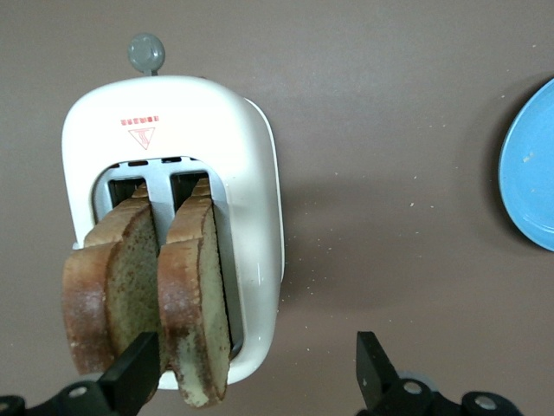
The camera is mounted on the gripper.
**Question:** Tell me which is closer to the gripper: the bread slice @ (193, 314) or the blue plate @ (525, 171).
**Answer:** the bread slice

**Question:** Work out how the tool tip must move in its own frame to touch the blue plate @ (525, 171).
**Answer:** right 27.0 cm, up 8.8 cm, forward 19.6 cm

